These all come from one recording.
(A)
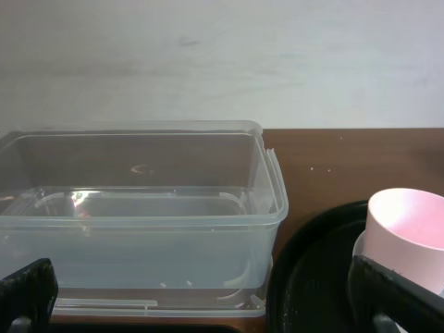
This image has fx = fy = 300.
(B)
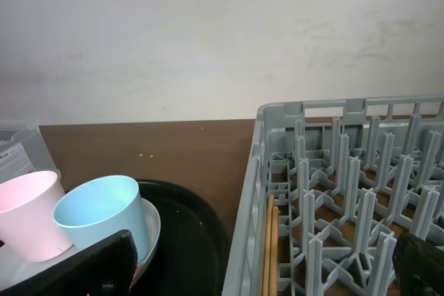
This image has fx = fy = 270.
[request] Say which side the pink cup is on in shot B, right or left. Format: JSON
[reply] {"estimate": "left"}
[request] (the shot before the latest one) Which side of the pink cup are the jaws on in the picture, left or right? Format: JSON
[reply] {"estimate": "left"}
